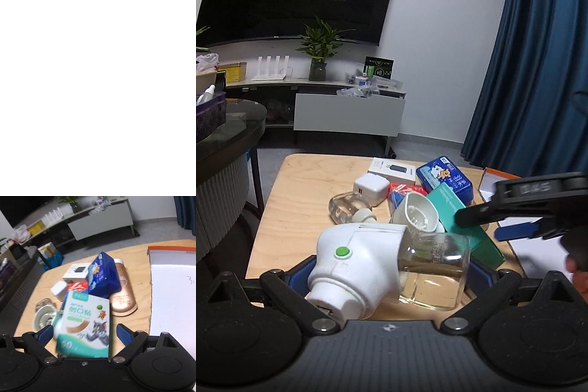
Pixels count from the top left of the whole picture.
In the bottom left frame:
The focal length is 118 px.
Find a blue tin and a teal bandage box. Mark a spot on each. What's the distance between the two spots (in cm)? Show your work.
Blue tin: pixel (104, 275), depth ≈ 19.6 cm
Teal bandage box: pixel (84, 325), depth ≈ 15.6 cm
Difference in the image plane ≈ 8.3 cm
Depth difference = 19.6 − 15.6 = 4.0 cm
Total distance = √(difference in the image plane² + depth difference²) = √(8.3² + 4.0²) = 9.2 cm
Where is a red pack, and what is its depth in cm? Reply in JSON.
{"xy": [78, 286], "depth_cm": 26.5}
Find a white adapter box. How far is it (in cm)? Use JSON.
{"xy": [76, 272], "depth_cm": 29.7}
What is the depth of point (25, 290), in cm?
49.8
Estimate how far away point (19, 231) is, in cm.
118.8
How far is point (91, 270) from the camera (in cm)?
24.9
